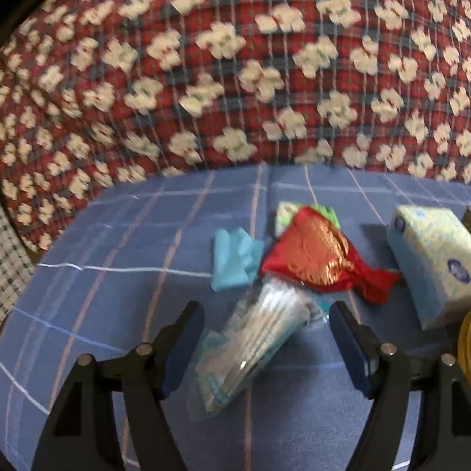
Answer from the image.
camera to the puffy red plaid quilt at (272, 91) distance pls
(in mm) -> It's roughly 300 millimetres from the lens.
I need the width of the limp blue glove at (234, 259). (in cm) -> Maybe 5 centimetres.
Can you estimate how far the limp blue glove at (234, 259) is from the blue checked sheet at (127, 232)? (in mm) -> Looks like 183 millimetres.
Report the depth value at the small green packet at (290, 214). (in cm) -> Estimated at 23 centimetres.
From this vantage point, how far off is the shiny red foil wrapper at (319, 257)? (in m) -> Somewhere near 0.18 metres.
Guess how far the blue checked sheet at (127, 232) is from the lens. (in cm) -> 27 centimetres or so.
